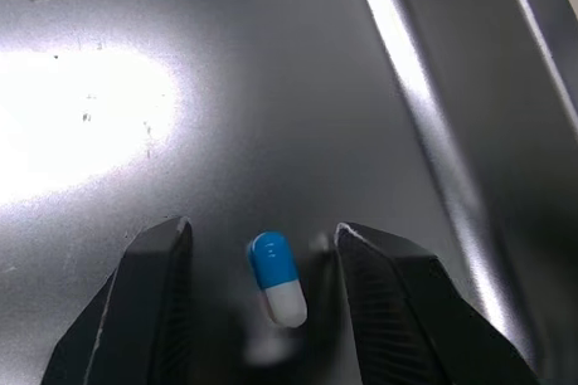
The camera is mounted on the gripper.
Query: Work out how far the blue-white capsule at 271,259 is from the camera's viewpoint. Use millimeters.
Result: Roughly 102 millimeters.
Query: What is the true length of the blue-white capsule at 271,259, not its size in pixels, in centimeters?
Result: My estimate is 2 centimeters.
